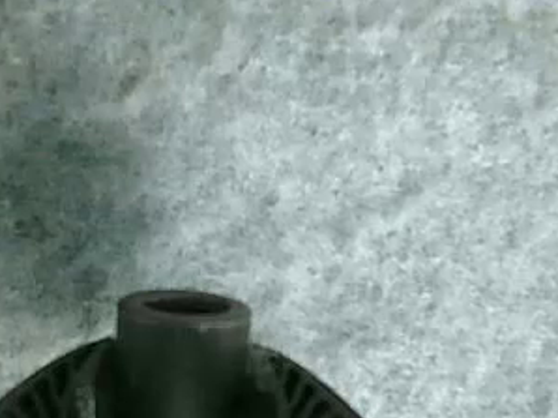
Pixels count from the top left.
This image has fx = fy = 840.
As seen in the photo, which lies farther from the camera: point (38,407) or point (523,29)? Answer: Point (523,29)
I want to know how far point (274,128) is from the camera. (Unit: centimetres) Answer: 16.5cm
Estimate how far from the lens point (351,283) is. (Unit: centimetres) Answer: 16.6cm
Depth reading at point (553,390) (centimetres)? Answer: 17.0cm
is point (412,323) closer than 9.6cm to the camera
Reply YES or NO. Answer: NO
distance from camera to point (508,317) (centimetres)? Answer: 16.9cm
